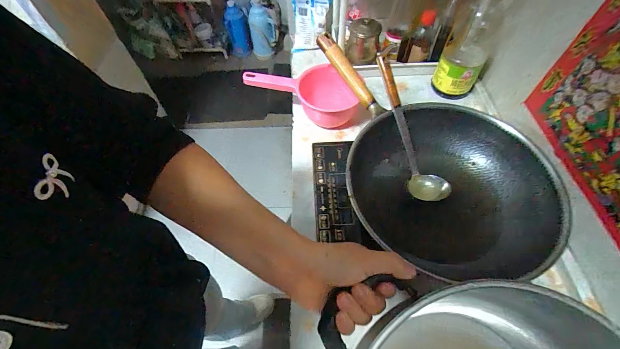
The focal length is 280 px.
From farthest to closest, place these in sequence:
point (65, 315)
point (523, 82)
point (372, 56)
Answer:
point (372, 56) → point (523, 82) → point (65, 315)

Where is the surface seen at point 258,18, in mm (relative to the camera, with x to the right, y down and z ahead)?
(-291, -889, 1587)

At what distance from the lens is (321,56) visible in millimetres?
804

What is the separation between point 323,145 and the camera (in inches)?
23.41

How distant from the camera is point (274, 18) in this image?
62.22 inches

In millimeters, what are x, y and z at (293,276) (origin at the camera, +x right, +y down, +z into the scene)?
(-14, 83, 227)

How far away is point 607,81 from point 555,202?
0.634 feet

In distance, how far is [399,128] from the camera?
53.1cm

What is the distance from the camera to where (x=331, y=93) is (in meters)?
0.70

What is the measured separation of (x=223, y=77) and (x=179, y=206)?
1.51 meters

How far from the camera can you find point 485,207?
1.690 ft

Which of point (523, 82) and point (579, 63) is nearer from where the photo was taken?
point (579, 63)

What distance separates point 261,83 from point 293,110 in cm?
11.6

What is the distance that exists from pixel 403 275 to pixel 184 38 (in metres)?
2.02

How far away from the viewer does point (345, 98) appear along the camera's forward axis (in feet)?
2.32

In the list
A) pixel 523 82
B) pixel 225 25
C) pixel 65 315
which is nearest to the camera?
pixel 65 315

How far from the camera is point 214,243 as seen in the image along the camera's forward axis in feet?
0.86

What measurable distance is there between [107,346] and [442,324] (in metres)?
0.39

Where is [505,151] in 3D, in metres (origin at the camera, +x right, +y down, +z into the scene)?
(0.351, -0.042, 0.500)

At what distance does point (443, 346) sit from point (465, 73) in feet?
1.86

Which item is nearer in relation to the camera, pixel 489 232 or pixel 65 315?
pixel 65 315

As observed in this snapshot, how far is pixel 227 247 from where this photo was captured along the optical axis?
0.25m

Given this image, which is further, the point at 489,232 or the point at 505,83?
the point at 505,83
